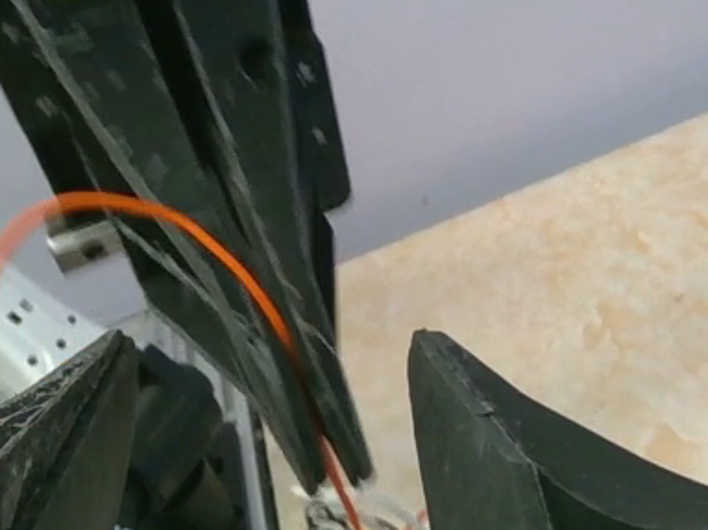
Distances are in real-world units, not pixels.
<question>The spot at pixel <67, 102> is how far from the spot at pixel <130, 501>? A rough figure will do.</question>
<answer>It comes to 34 centimeters.</answer>
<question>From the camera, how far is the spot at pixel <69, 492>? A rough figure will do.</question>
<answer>Approximately 9 centimeters.</answer>
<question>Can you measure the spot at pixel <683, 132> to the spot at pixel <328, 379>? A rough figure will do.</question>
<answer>About 69 centimeters apart.</answer>
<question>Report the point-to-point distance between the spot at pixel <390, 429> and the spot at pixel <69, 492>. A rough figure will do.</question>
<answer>That's roughly 50 centimeters.</answer>
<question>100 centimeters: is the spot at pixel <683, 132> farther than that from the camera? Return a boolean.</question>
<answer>False</answer>
